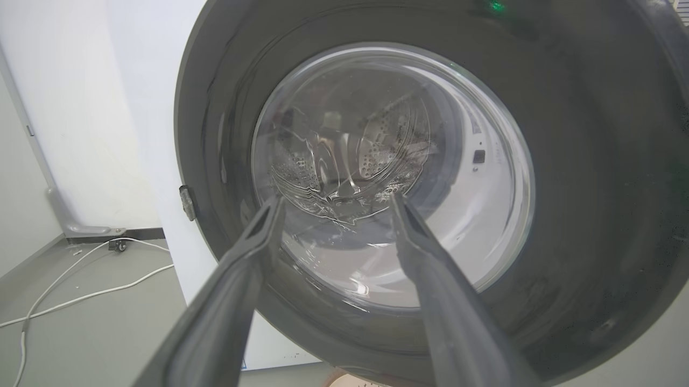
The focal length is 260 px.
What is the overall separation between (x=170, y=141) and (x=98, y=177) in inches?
33.52

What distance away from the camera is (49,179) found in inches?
34.48

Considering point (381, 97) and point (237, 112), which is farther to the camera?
point (381, 97)

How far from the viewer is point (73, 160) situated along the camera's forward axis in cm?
87.0

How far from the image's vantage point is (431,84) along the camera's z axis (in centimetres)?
38.0

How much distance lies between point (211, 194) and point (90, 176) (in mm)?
899

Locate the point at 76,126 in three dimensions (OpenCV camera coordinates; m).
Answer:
(-0.876, -0.195, 0.827)

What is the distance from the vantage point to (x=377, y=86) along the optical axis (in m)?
0.384

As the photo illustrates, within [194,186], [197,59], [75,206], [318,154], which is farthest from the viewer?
[75,206]

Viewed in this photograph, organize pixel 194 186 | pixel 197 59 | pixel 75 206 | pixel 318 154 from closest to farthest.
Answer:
pixel 197 59
pixel 194 186
pixel 318 154
pixel 75 206

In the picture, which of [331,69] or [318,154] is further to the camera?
[318,154]

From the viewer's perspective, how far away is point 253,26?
0.938ft

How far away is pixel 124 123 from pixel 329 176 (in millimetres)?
810

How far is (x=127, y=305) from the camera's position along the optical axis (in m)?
0.751

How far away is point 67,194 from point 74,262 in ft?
0.812

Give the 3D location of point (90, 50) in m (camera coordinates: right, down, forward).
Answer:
(-0.752, -0.404, 0.745)

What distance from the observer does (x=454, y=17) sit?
29.5 centimetres

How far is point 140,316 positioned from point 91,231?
1.588 feet

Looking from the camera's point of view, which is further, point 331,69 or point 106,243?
point 106,243

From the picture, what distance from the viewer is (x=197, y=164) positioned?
1.112ft

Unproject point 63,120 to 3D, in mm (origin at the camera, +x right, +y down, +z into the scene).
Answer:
(-910, -214, 813)

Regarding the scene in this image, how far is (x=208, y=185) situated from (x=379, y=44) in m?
0.288

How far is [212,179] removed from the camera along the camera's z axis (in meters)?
0.352
